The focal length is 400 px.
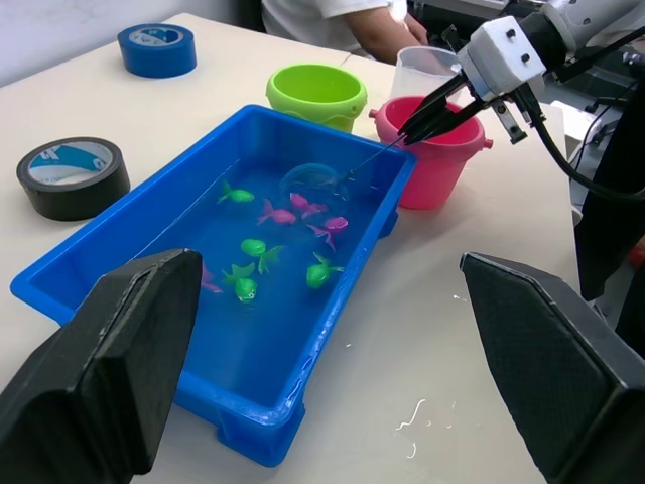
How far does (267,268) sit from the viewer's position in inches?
13.40

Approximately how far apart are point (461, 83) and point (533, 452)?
30.2cm

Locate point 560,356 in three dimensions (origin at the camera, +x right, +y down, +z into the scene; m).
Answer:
(0.039, 0.019, 0.064)

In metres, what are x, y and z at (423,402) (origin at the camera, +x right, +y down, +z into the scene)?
(0.075, 0.119, 0.288)

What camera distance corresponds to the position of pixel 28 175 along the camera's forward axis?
369mm

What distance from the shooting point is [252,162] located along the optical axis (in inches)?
17.55

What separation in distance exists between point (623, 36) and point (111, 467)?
0.397m

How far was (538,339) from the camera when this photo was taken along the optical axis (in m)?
0.070

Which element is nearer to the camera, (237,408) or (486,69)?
(237,408)

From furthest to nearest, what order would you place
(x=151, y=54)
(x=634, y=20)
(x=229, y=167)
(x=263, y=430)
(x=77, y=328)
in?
(x=151, y=54)
(x=229, y=167)
(x=634, y=20)
(x=263, y=430)
(x=77, y=328)

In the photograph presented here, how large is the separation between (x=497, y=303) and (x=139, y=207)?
29.7 cm

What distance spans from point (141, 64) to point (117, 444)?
27.06 inches

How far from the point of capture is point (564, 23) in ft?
0.926

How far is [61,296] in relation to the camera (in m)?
0.269

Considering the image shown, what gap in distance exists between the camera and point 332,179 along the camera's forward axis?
423mm

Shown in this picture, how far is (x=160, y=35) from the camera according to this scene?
2.181ft

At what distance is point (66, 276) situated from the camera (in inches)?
10.55

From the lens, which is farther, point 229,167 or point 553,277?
point 229,167

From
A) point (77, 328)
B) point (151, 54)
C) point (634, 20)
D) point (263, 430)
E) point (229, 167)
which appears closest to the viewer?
point (77, 328)

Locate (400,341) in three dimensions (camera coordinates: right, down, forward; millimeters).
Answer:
(64, 82, 322)

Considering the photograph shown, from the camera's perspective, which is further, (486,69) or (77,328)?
(486,69)

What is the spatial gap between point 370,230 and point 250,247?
0.374 feet

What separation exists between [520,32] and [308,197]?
0.235 m
